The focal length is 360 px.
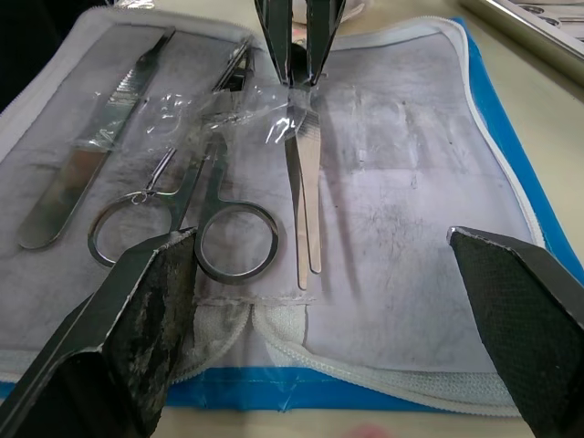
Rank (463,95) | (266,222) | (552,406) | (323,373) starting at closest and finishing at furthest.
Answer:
(552,406)
(323,373)
(266,222)
(463,95)

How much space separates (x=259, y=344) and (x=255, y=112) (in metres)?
0.080

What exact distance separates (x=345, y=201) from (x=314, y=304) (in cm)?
3.5

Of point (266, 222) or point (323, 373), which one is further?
point (266, 222)

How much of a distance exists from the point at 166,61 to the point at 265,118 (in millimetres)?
62

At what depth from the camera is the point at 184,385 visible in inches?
3.20

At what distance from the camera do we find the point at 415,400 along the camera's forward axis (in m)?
0.080

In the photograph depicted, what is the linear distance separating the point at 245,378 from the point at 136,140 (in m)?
0.089

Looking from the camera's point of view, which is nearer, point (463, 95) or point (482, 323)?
point (482, 323)

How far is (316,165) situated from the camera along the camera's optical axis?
11.8 centimetres

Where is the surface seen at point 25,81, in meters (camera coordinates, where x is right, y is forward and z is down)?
(-0.110, 0.146, -0.056)

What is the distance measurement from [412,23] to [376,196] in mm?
112

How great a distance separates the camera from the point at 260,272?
9.7 centimetres

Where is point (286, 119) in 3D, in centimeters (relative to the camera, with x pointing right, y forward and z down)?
(-0.1, 12.8, -3.5)

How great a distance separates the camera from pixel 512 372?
2.80 inches

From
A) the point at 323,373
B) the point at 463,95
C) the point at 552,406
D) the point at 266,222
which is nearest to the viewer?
the point at 552,406

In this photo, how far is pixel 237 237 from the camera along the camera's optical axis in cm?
10.4

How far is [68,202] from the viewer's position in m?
0.107

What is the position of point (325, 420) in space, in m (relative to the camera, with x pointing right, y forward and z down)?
(0.008, 0.079, 0.046)

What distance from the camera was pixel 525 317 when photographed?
6.7cm

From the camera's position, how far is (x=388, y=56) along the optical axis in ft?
0.548

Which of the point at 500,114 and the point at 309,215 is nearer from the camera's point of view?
the point at 309,215

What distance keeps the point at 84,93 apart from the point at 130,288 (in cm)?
11.5
